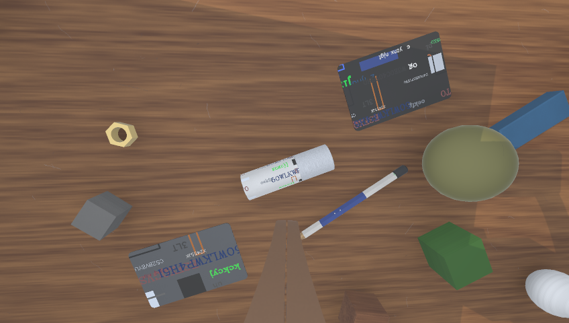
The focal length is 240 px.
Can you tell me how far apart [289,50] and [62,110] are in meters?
0.173

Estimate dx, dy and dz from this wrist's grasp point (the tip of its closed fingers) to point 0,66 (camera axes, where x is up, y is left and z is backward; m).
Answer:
(0.096, 0.199, -0.051)

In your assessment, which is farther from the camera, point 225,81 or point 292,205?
point 292,205

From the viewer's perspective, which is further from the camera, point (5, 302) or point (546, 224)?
point (546, 224)

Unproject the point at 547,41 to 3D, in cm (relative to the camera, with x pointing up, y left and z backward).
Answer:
(10.0, -21.9, -19.9)

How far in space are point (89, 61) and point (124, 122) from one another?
0.155ft

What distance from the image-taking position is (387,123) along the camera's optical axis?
0.198 meters

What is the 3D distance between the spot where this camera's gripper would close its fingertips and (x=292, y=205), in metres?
0.087

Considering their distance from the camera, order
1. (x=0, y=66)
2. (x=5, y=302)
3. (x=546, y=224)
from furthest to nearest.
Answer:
(x=546, y=224) → (x=5, y=302) → (x=0, y=66)

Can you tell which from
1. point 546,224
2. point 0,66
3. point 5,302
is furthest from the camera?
point 546,224

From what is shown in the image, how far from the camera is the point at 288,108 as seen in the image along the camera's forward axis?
189mm

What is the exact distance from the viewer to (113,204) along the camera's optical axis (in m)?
0.177

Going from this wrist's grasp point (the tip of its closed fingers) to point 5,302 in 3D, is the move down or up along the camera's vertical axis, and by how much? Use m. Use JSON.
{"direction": "down", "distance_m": 0.083}

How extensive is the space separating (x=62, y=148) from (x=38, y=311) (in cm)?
13.9

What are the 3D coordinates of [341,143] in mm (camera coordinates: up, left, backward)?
(15, -47, -197)

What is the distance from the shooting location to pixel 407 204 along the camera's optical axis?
0.694ft

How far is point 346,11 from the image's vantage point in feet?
0.594

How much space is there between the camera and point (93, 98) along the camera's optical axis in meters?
0.175

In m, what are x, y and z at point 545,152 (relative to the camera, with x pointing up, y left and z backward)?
(0.008, -0.235, -0.216)

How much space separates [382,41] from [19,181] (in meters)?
0.297

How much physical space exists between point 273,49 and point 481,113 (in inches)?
7.24

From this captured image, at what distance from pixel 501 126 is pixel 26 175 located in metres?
0.375

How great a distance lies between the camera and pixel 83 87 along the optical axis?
6.82 inches

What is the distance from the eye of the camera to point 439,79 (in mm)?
195

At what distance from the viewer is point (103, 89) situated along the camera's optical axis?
17.5 cm

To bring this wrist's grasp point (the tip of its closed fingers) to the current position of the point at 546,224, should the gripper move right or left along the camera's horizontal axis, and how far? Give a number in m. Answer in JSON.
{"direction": "right", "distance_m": 0.249}
